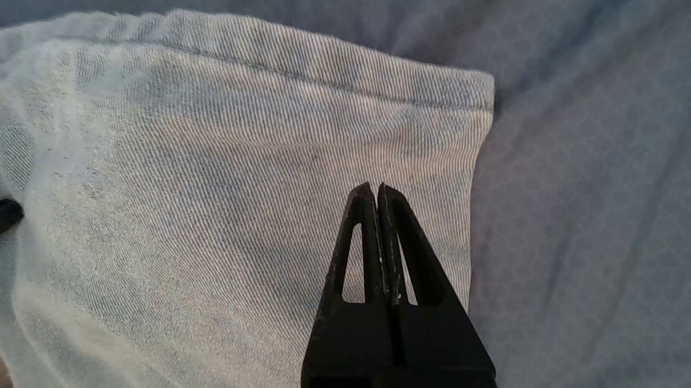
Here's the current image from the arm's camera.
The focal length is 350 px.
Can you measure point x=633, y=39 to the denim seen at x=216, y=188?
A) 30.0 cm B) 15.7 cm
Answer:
B)
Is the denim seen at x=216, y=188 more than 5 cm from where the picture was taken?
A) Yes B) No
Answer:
A)
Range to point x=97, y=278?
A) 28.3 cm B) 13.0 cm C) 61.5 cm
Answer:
B)
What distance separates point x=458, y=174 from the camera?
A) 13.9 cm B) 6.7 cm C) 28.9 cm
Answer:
A)
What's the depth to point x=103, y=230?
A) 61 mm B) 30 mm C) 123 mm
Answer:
C)
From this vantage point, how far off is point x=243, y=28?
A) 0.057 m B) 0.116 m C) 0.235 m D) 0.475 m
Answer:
B)
